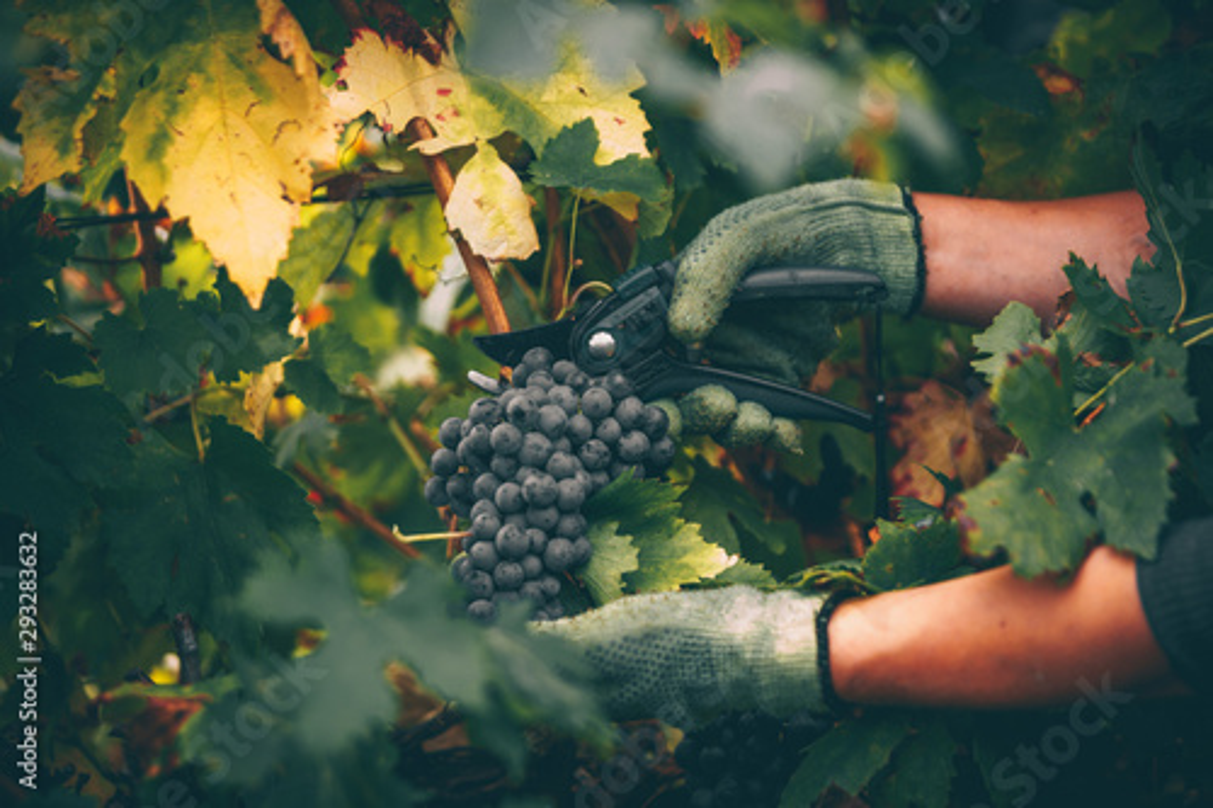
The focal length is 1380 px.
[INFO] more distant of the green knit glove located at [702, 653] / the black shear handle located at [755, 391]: the black shear handle
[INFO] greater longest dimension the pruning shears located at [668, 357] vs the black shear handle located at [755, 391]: the pruning shears
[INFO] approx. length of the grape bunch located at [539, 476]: 0.14 meters
